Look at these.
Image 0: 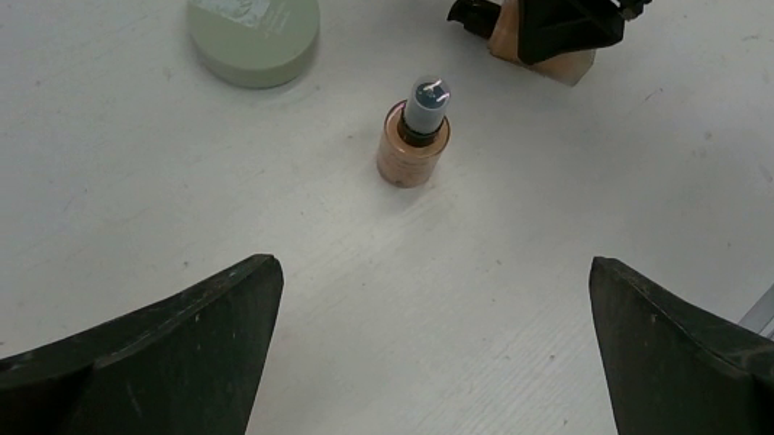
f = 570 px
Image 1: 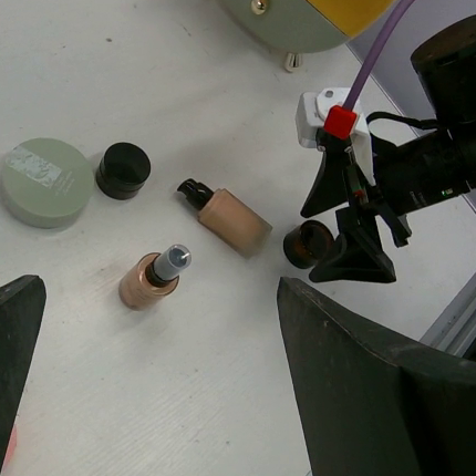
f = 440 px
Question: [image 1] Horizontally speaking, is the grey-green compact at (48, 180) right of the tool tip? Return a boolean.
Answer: false

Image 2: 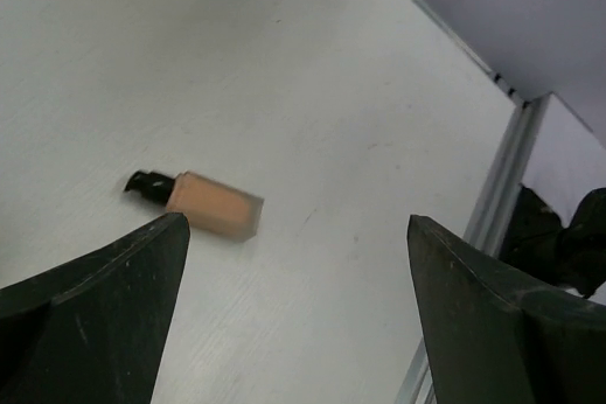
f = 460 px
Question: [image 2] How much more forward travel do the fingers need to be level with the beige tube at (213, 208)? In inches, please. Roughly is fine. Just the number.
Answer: 5

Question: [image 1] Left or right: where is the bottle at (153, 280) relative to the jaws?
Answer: left

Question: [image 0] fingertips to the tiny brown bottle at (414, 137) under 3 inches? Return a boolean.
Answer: false

